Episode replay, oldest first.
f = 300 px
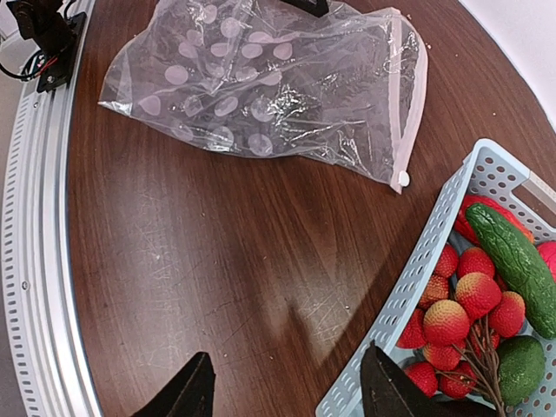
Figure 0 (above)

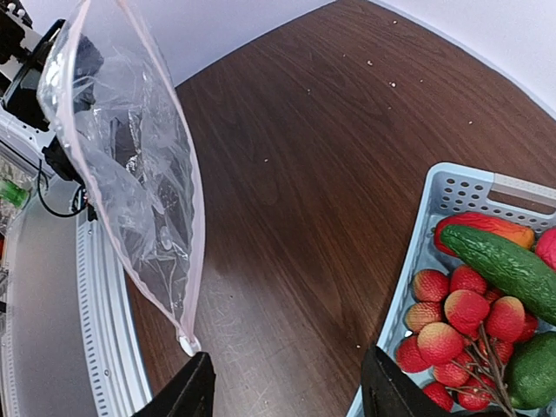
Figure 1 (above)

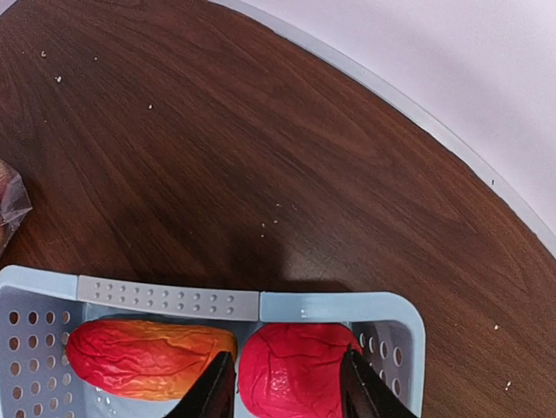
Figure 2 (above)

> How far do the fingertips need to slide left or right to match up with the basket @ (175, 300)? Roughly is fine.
Left 4 centimeters
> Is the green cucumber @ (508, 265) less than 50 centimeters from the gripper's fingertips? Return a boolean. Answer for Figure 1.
True
